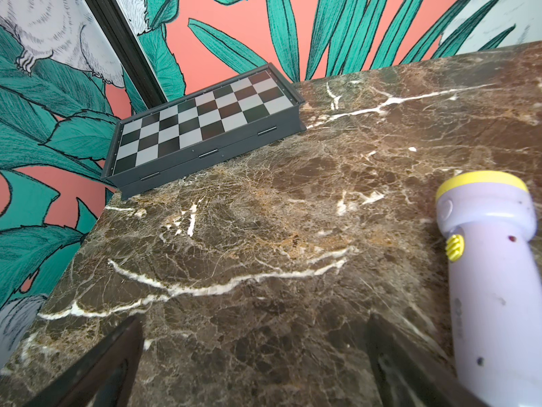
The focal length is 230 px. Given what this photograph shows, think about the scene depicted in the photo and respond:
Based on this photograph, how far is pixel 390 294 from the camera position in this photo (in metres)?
0.17

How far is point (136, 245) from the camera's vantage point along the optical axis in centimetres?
22.6

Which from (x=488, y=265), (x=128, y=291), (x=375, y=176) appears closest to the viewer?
(x=488, y=265)

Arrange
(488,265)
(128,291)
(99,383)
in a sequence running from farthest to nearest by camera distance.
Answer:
(128,291) → (488,265) → (99,383)

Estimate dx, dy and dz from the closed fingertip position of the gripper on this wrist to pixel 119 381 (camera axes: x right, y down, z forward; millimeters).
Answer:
(-46, 12, -17)

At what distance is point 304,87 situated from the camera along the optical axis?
1.149ft

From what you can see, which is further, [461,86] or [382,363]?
[461,86]

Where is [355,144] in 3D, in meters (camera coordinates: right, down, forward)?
(0.091, -0.061, 0.259)

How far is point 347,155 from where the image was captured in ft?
0.82

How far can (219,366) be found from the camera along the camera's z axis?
15.4 centimetres

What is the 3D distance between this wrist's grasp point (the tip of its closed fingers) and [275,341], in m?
0.07

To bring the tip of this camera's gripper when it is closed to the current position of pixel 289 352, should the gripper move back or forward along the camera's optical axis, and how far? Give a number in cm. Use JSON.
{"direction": "forward", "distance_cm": 5.7}

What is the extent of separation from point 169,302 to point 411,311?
17.7 cm

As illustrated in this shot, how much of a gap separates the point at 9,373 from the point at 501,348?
330 millimetres

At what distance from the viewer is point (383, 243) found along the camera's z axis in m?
0.19

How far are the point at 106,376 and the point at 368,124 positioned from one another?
0.971ft

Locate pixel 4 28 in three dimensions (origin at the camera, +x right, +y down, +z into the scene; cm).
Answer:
(-28.0, -17.2, 21.0)

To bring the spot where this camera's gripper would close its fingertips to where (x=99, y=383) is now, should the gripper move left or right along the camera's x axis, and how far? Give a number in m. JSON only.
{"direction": "left", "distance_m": 0.045}

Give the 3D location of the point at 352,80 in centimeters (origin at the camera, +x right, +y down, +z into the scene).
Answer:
(11.6, -16.7, 33.6)

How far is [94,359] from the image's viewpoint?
0.07 m

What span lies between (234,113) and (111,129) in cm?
22.3

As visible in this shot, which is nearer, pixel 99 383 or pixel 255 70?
pixel 99 383

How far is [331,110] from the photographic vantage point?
305 millimetres

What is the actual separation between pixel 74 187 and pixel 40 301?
0.436 feet

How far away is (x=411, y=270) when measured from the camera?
172 mm

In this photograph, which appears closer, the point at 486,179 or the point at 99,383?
the point at 99,383

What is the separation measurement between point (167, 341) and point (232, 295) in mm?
57
